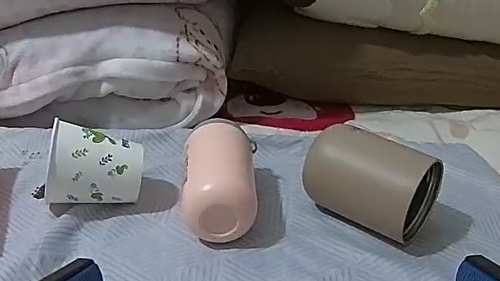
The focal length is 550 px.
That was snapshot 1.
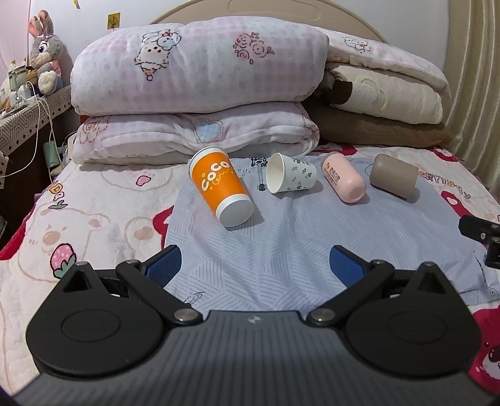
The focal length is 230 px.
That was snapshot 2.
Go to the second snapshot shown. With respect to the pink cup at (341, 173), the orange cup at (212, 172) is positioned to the left in the frame.
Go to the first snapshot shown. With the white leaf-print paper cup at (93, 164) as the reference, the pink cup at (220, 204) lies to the right in the picture.
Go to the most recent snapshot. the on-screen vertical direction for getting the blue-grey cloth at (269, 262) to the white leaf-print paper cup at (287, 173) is up
